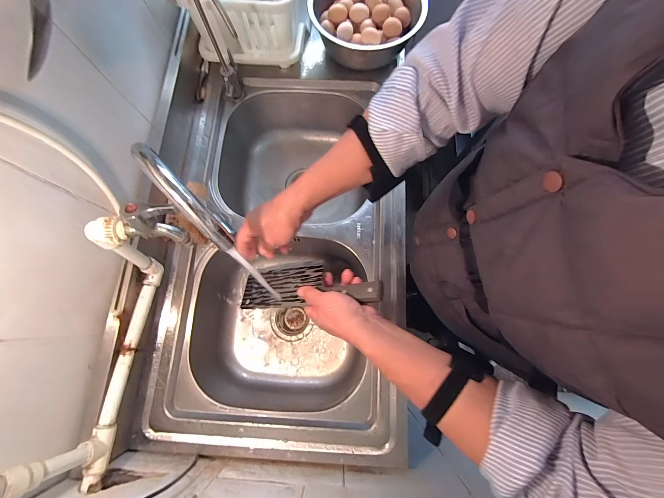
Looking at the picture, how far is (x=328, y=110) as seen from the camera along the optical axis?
2.436ft

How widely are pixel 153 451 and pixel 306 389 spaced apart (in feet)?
0.973

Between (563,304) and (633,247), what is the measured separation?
58 millimetres

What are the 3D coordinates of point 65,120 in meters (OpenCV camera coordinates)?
(-0.375, -0.181, 0.407)

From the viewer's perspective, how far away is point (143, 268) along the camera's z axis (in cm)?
49.2

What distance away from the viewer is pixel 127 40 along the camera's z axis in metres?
0.492

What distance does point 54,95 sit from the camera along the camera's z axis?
1.293 ft

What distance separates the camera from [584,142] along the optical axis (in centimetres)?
18.4

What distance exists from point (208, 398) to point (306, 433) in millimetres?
193

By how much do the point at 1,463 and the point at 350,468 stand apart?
1.598 ft

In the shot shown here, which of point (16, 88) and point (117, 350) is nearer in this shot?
point (16, 88)

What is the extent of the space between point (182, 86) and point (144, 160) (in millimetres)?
495

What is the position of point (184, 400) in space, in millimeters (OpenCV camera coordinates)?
(-270, 278, 528)

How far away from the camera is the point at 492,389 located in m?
0.313

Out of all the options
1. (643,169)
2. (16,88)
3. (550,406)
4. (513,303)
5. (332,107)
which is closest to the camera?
(643,169)

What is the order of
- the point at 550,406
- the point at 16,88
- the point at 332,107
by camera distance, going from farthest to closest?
the point at 332,107, the point at 16,88, the point at 550,406

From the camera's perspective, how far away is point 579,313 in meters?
0.183

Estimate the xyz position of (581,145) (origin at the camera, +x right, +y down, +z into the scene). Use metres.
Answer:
(0.161, -0.067, 0.187)

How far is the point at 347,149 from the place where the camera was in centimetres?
36.5

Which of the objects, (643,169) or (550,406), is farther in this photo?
(550,406)

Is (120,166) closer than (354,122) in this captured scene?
No

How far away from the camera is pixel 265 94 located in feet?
2.317

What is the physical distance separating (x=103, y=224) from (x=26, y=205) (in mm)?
90
